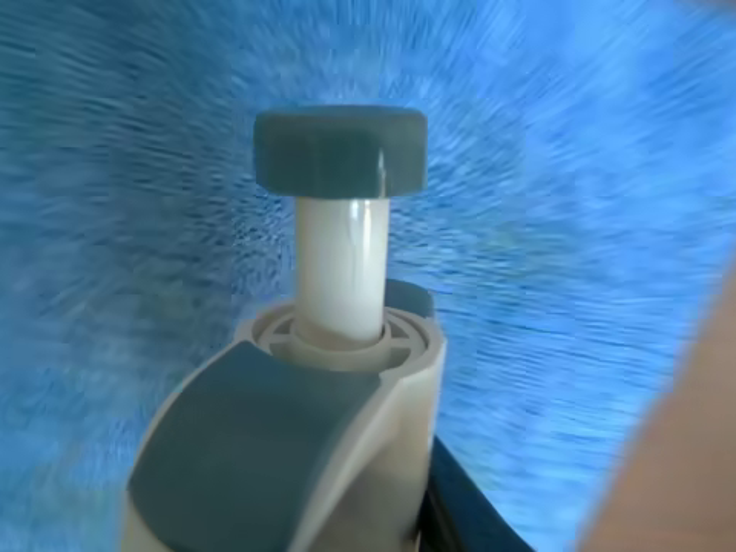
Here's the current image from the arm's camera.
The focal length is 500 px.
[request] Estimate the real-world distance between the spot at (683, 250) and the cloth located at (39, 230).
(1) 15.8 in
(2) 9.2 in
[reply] (2)
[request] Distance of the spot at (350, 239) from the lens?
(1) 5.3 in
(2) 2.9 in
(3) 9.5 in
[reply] (2)
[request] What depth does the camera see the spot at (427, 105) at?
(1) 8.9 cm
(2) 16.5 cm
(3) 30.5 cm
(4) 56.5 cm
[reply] (2)
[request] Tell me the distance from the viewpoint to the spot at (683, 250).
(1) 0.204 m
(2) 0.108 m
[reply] (1)
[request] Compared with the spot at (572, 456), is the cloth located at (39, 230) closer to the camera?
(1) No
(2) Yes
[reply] (2)
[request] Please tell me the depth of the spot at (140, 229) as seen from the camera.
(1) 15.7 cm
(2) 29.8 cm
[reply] (1)
